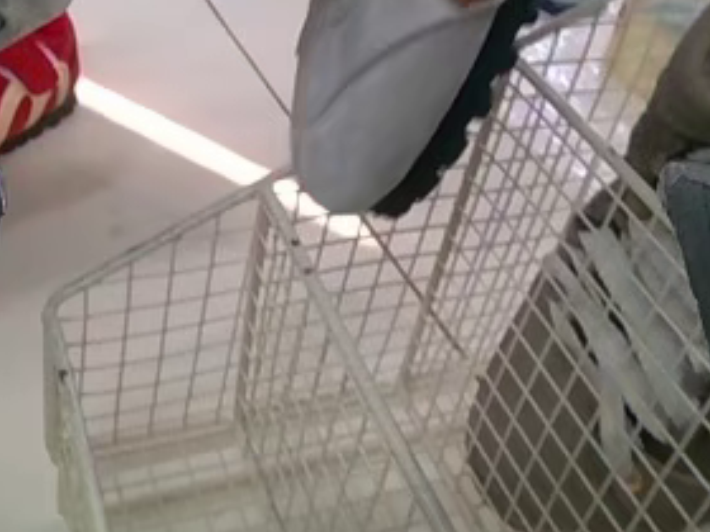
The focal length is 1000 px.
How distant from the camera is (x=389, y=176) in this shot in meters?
0.217

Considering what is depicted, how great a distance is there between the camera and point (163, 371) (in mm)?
415

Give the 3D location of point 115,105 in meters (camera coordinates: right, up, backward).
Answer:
(-0.133, 0.090, -0.536)

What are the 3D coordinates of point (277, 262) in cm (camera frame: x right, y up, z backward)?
(-2.5, 0.2, -31.0)

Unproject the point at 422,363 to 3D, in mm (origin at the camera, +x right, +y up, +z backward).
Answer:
(28, -41, -437)

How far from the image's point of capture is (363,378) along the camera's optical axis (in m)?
0.260

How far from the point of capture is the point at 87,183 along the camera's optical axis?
48.7 centimetres

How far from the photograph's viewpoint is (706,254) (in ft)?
0.328

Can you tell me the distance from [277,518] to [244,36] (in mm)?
329

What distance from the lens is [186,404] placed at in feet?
1.329

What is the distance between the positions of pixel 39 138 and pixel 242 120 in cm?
11.2

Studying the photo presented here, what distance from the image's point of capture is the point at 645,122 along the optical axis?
228 millimetres

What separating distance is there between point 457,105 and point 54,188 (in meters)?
0.322

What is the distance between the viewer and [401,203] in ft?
0.746

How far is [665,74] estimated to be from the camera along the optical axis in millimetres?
214
